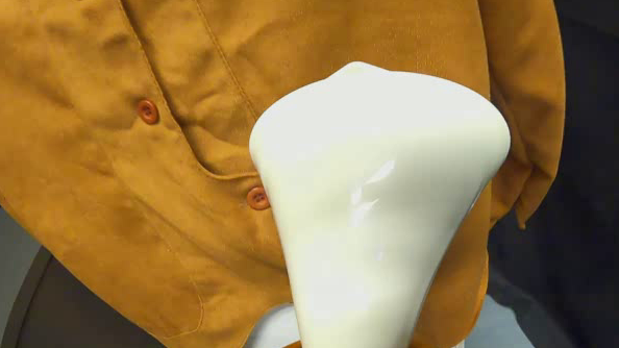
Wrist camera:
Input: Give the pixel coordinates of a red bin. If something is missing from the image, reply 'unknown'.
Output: unknown
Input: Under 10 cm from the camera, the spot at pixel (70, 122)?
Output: No.
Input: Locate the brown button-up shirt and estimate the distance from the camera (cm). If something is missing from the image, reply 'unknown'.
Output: (222, 19), 14.1 cm
